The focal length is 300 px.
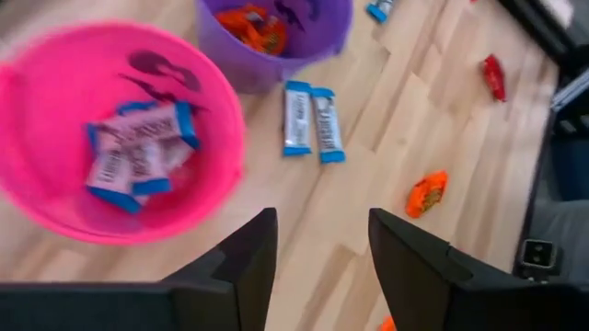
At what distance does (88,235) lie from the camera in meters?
0.174

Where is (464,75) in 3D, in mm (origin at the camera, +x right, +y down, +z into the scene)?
(285, -158, 504)

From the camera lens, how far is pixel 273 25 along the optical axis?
34.6cm

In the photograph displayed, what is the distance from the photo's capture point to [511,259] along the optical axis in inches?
19.27

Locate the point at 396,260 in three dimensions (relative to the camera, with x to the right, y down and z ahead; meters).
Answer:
(0.028, 0.026, 0.082)

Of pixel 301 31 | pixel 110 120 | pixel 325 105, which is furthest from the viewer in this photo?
pixel 325 105

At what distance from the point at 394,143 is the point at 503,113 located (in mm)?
270

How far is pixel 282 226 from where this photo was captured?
0.341 meters

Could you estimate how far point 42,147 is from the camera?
20.9cm

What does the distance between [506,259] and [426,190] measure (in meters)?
0.221

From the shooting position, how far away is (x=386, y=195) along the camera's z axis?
1.329ft

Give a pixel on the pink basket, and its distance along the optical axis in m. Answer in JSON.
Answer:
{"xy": [55, 68], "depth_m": 0.194}

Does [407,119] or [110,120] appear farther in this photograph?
[407,119]

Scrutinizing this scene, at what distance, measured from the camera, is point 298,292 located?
338mm

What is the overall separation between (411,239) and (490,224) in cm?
49.9

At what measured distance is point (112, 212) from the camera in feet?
0.840

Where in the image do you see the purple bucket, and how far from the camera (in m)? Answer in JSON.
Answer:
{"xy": [277, 38], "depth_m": 0.342}

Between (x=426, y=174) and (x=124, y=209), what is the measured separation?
0.389 m

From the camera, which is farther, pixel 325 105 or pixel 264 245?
pixel 325 105
